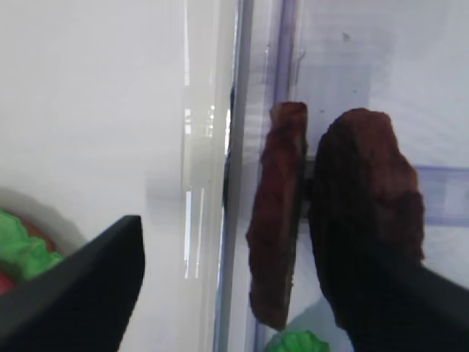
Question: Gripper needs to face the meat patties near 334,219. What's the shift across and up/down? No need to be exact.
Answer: right: 3 centimetres / up: 1 centimetre

